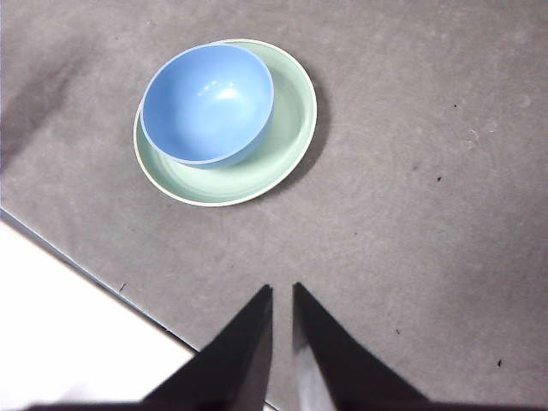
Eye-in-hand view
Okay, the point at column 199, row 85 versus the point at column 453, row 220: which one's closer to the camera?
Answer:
the point at column 453, row 220
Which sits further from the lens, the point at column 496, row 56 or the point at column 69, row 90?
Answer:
the point at column 69, row 90
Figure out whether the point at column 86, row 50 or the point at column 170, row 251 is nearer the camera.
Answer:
the point at column 170, row 251
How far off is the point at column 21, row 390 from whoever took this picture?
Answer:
37 centimetres
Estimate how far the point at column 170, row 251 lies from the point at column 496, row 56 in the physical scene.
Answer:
40 centimetres
